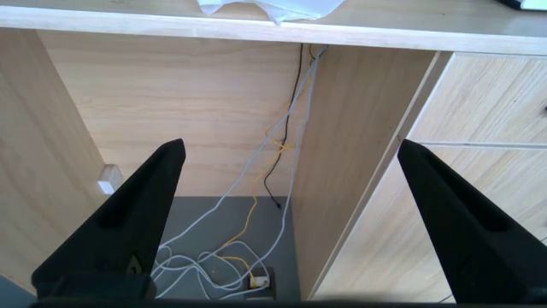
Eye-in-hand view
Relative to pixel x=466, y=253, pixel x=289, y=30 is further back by 17.1 cm.
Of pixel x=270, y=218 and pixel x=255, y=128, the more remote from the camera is pixel x=270, y=218.
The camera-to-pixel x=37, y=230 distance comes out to 68.7 cm.
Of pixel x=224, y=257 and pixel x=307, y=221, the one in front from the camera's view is pixel x=307, y=221.
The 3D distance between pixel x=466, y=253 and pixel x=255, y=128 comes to 83.7 cm.
